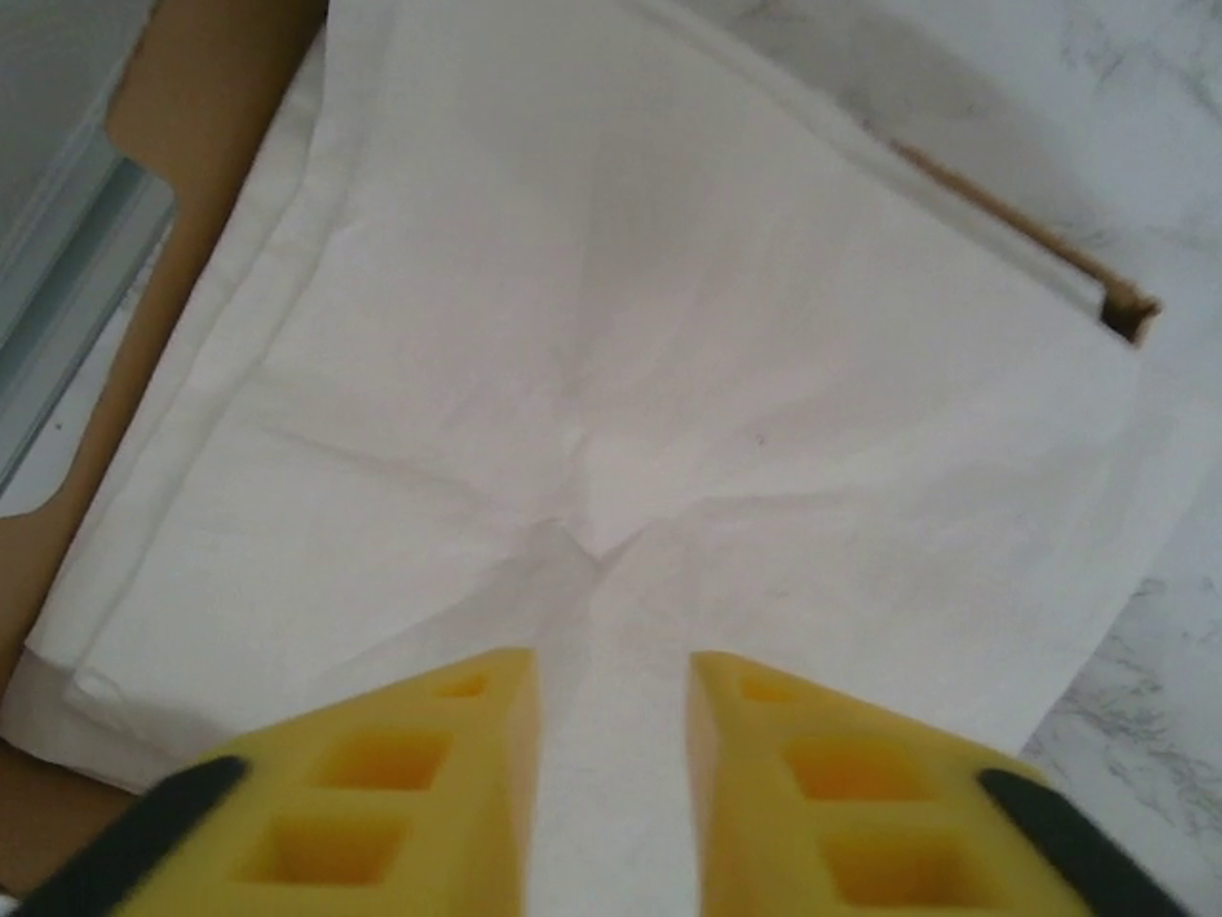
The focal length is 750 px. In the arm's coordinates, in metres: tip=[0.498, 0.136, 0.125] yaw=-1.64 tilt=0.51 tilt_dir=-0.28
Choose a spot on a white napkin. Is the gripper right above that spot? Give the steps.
White napkin: at (631, 386)
Where the gripper would land: (578, 571)
Offset right in the picture ≈ 0.013 m
Offset up in the picture ≈ 0.045 m
Picture right, in the arm's axes = (cos(yaw), sin(yaw)) = (cos(-1.64), sin(-1.64)) = (-0.069, -0.998)
Picture up, in the arm's axes = (-sin(yaw), cos(yaw)) = (0.998, -0.069)
Move = offset right × picture right + offset up × picture up = 0.013 × (-0.069, -0.998) + 0.045 × (0.998, -0.069) = (0.044, -0.016) m
New position = tip + move = (0.498, 0.136) + (0.044, -0.016) = (0.542, 0.120) m
Length of the move = √(0.044² + (-0.016)²) = 0.047 m
Lined up (within 0.02 m)? 0.047 ≥ 0.02, so no
